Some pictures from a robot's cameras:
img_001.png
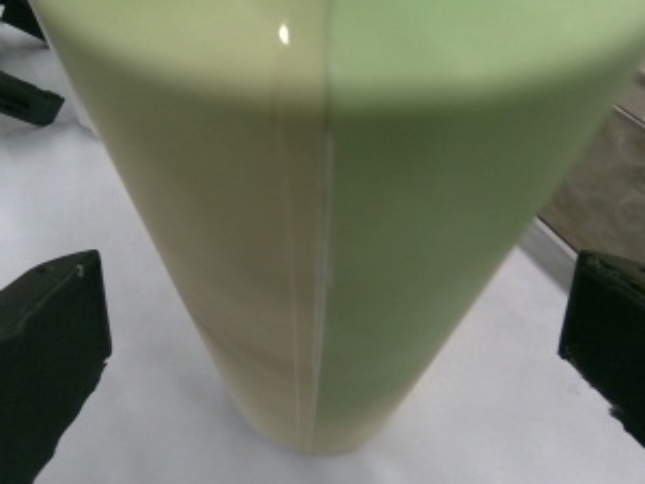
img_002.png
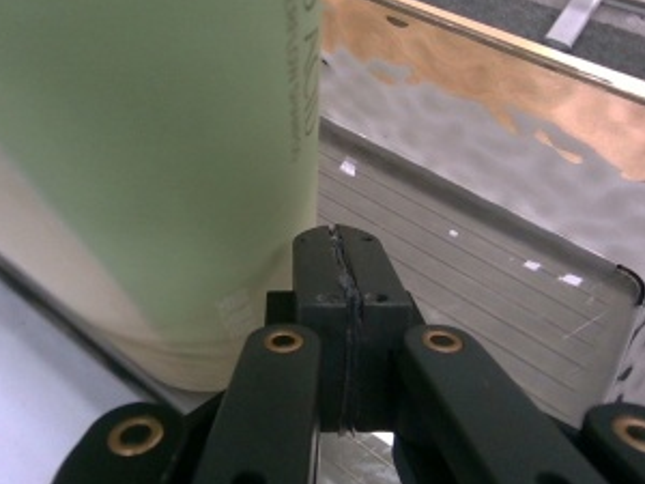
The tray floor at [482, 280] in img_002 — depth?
19.9 cm

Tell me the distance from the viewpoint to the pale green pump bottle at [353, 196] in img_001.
5.5 cm

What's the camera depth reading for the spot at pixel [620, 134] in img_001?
19.0 cm

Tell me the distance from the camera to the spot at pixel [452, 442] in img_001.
19.3 cm

